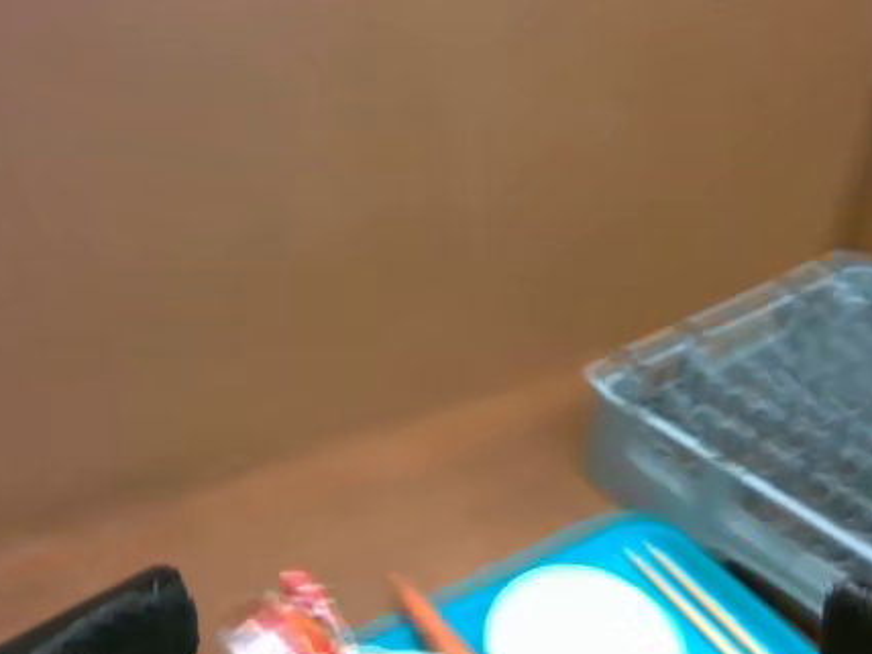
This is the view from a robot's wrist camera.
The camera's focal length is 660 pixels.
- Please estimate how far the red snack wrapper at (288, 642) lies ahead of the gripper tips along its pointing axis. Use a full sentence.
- Looking down the gripper's axis, the fingertips are behind the red snack wrapper at (288, 642) by 24.4 centimetres.
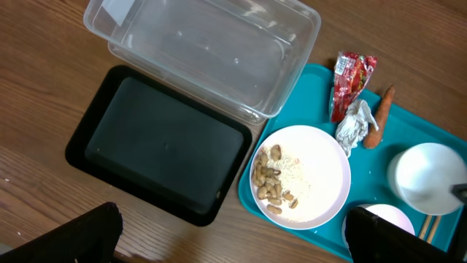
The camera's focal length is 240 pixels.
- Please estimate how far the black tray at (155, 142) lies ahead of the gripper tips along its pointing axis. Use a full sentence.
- Looking down the gripper's axis, the fingertips are behind the black tray at (155, 142) by 30.5 centimetres.
